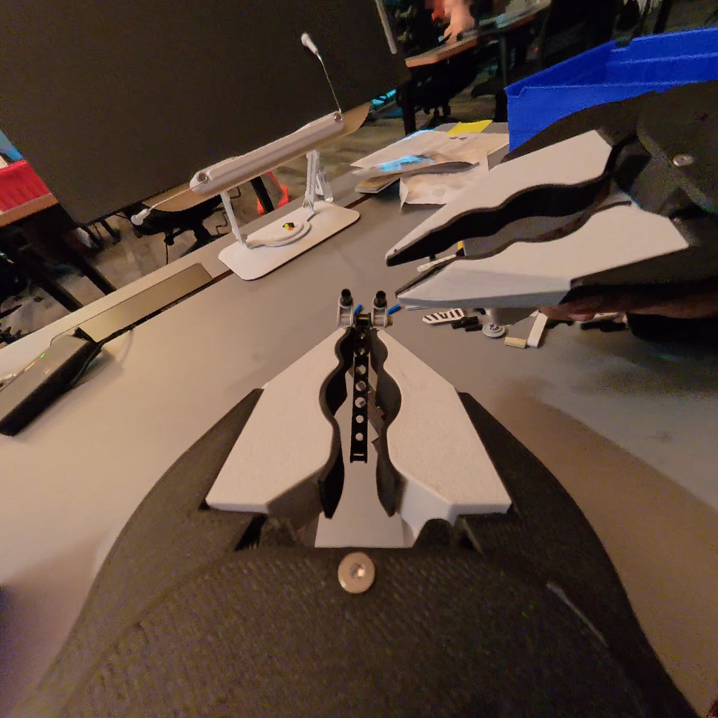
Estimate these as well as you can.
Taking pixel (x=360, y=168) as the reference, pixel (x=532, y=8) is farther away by 1410 mm.
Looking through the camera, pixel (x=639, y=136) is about 126 mm away.
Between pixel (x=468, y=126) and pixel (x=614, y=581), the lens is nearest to pixel (x=614, y=581).
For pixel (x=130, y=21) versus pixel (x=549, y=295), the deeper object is pixel (x=130, y=21).
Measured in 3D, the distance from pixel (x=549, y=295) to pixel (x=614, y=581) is 95 mm.
